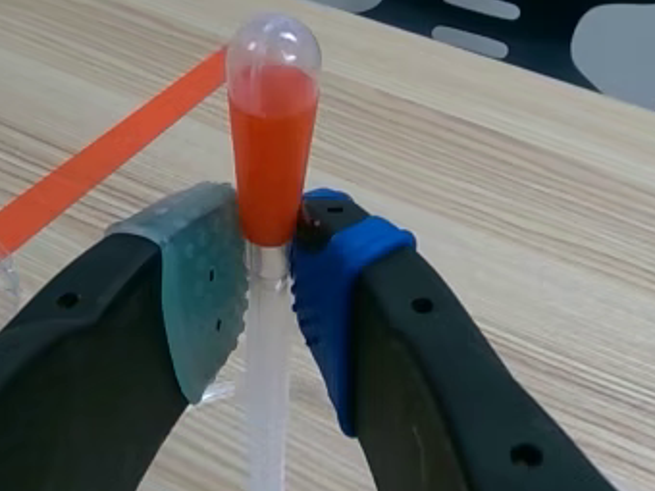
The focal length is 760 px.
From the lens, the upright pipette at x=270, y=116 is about 8 cm away.
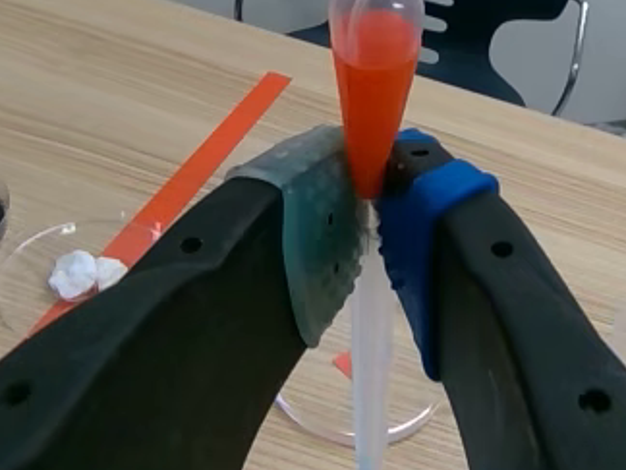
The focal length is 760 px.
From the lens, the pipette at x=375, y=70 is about 8 cm away.
